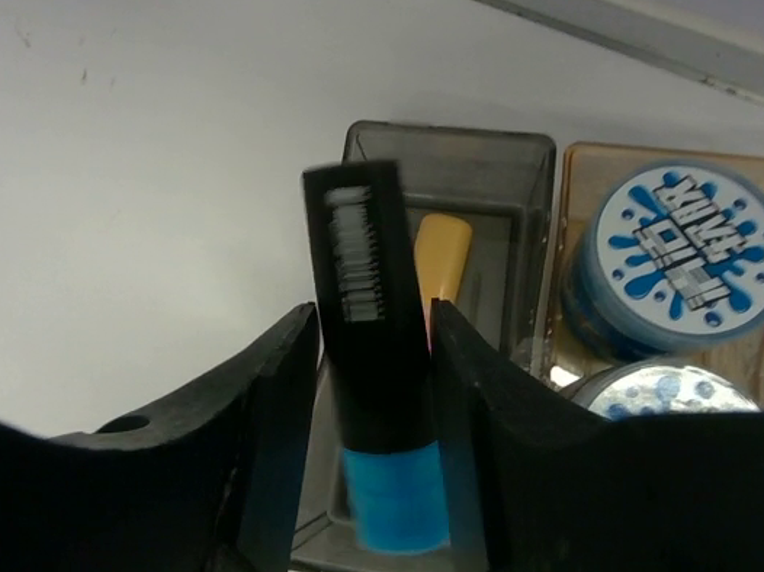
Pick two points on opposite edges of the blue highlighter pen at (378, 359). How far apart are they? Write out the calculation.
Real size ~ 9.3 cm
Edge pixels: (347, 164), (409, 553)
Apparent size = sqrt((409 - 347)**2 + (553 - 164)**2) = 394 px
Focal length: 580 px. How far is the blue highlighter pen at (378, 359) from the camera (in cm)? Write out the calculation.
Depth = focal length * real size / apparent size = 580 * 9.3 / 394 = 13.7 cm
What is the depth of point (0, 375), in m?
0.279
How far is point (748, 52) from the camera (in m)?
0.300
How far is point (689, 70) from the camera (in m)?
0.300
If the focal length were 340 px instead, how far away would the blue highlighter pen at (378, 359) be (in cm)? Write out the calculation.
Depth = focal length * real size / apparent size = 340 * 9.3 / 394 = 8.0 cm
